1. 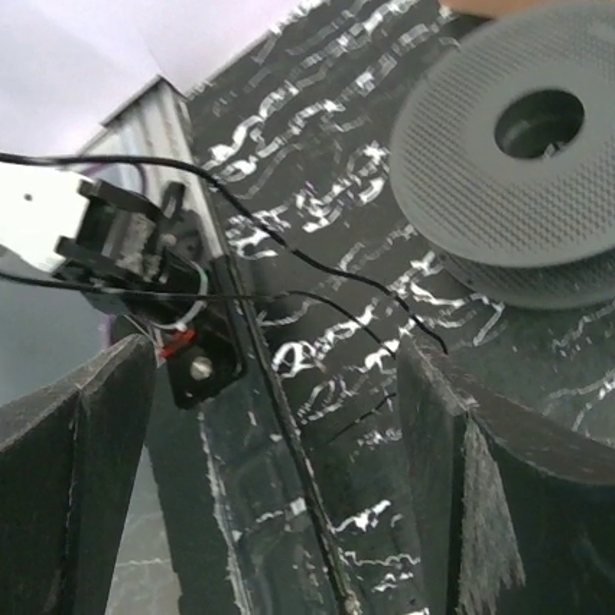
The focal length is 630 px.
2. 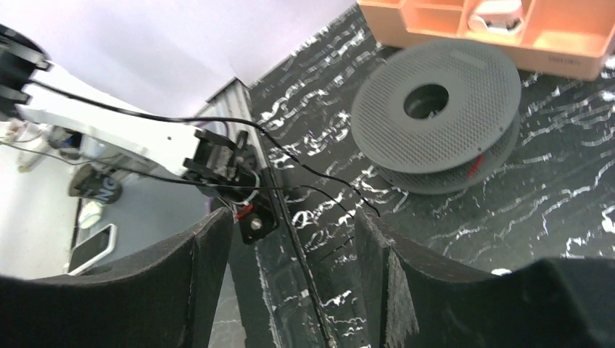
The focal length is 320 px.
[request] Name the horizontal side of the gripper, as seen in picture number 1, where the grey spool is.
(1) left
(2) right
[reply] (2)
